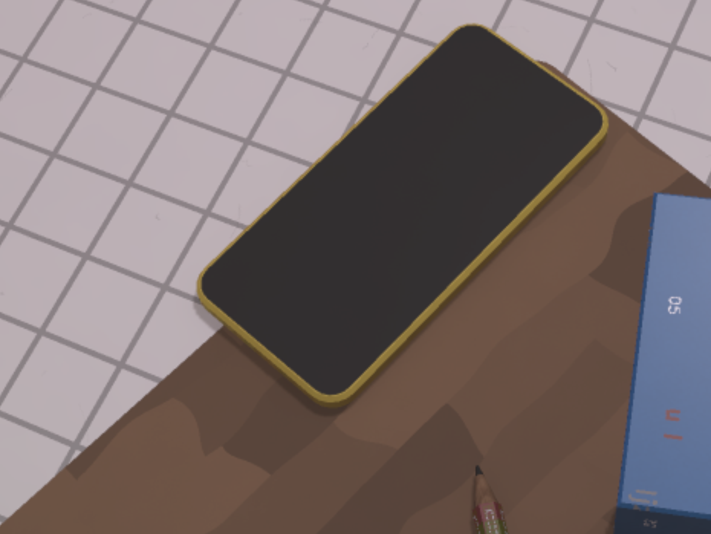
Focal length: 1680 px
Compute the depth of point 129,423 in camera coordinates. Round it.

23 inches

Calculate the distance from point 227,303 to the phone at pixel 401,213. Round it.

3 inches

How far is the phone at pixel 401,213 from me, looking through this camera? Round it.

24 inches

